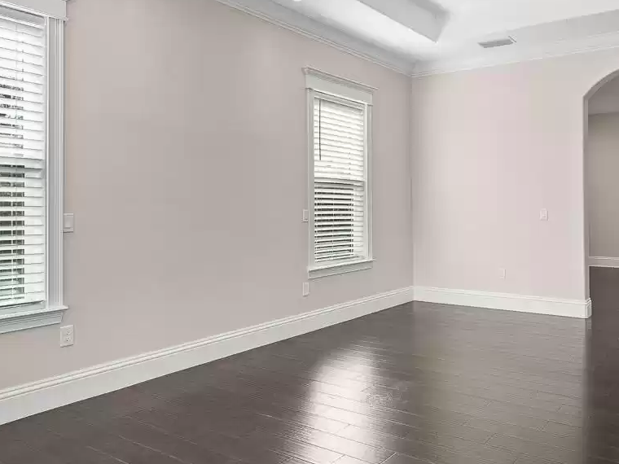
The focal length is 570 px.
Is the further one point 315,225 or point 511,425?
point 315,225

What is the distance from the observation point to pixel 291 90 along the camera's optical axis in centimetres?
503

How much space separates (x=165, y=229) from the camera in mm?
4185

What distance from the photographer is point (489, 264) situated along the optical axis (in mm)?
6032

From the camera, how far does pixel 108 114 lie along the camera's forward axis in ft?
12.6

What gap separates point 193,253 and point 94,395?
1.08 meters

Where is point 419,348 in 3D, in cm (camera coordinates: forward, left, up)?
(457, -92, -93)

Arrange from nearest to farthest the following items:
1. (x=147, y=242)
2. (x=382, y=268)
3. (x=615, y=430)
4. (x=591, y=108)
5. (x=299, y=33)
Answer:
(x=615, y=430), (x=147, y=242), (x=299, y=33), (x=382, y=268), (x=591, y=108)

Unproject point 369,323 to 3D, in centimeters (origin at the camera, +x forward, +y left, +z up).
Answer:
(556, -63, -87)

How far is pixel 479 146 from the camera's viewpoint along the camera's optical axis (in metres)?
6.02

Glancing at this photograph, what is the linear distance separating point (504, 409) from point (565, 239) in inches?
114

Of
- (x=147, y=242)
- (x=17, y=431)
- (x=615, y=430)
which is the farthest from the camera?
(x=147, y=242)

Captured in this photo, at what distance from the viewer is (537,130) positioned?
5568 mm

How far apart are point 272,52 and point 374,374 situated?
2.77m

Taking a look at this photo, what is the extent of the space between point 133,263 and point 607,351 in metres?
3.55

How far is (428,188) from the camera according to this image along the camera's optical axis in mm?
6472

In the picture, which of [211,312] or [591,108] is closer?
[211,312]

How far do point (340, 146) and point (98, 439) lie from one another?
3370 mm

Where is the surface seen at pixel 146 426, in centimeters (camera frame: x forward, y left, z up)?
(332, 82, -102)

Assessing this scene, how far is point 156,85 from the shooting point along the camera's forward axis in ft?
13.4

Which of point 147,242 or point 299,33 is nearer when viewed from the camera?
point 147,242

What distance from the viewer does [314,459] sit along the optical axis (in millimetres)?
2751

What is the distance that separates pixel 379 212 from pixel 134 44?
3.07m
